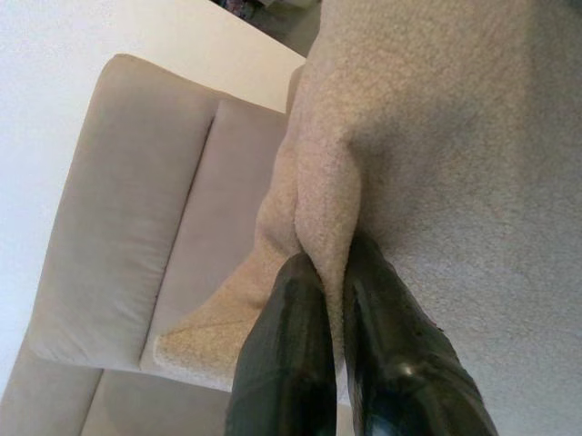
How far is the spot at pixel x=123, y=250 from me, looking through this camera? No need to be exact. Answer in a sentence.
It's roughly 71 cm from the lens.

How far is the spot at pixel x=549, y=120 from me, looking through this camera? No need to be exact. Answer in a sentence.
That's 8 cm.

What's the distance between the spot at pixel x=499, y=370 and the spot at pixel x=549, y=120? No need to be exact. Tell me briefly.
About 7 cm apart.

